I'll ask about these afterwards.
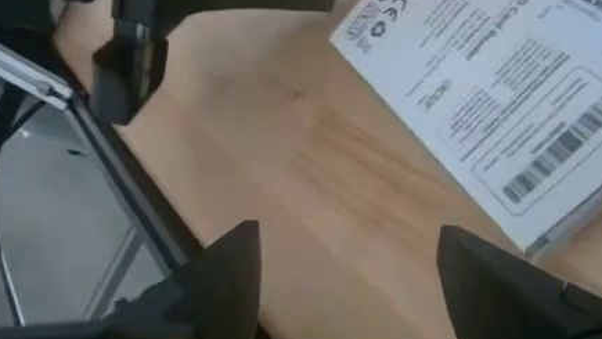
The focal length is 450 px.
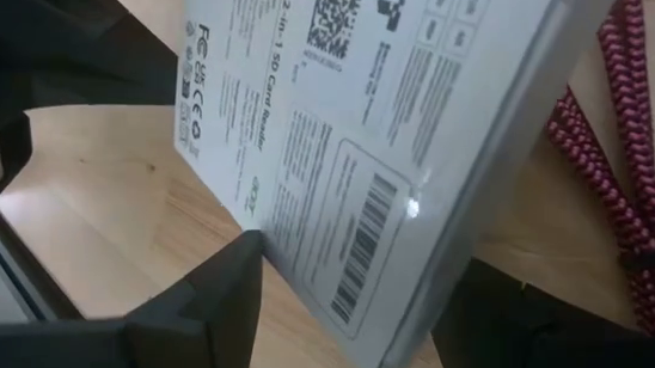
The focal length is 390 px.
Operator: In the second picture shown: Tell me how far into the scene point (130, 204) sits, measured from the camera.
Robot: 17.0 cm
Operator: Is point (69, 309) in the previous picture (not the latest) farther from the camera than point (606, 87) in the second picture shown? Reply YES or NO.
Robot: YES
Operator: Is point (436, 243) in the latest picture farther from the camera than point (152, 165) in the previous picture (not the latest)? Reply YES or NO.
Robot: NO
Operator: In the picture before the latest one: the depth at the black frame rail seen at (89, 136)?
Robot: 34.7 cm
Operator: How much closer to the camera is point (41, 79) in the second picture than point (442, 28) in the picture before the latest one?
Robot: 2.3 cm
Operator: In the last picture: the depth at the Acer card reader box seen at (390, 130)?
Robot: 6.9 cm
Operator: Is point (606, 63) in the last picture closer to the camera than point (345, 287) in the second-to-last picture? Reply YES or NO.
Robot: YES
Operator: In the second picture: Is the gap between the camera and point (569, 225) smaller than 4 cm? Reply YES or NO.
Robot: NO
